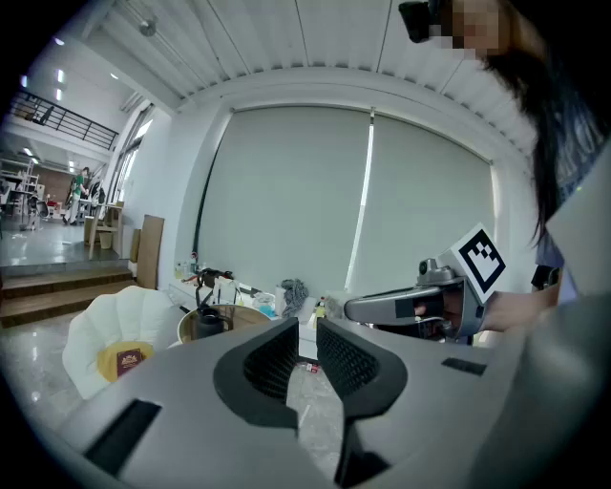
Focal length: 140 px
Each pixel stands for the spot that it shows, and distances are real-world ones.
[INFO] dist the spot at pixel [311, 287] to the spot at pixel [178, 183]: 1.82 meters.
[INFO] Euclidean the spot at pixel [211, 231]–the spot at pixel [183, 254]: 0.42 meters.
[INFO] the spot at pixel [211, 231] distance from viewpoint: 1.42 meters.
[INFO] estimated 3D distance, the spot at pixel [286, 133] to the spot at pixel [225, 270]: 1.58 meters.
